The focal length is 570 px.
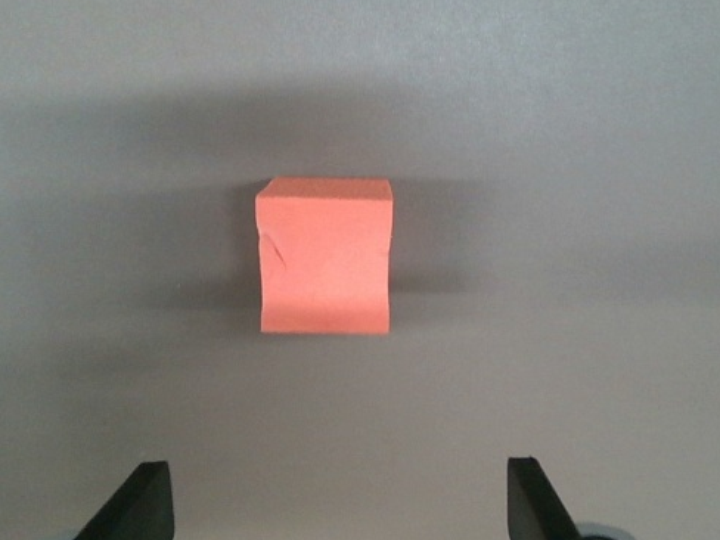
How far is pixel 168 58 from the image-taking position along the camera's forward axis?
0.29 meters

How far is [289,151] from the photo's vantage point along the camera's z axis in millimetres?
300

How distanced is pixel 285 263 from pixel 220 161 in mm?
75

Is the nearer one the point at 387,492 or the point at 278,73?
the point at 278,73

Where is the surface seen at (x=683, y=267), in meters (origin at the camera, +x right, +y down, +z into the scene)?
(0.183, -0.001, 0.316)

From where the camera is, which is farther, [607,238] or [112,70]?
[607,238]

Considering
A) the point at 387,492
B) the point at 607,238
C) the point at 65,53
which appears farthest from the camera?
the point at 387,492

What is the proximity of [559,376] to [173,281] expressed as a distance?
231mm

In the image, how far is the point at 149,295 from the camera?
325 millimetres

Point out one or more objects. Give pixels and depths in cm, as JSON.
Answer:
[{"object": "orange block", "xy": [325, 255], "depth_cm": 26.6}]

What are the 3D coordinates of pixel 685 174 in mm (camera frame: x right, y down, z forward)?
(175, -51, 299)

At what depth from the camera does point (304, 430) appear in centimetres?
35.0

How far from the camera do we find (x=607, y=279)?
0.32 metres

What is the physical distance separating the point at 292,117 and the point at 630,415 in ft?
0.88

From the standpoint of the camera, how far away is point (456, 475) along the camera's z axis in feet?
1.18

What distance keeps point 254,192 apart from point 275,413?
0.13 meters

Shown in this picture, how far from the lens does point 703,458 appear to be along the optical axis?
13.93 inches

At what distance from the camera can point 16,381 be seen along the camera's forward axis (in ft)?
1.12
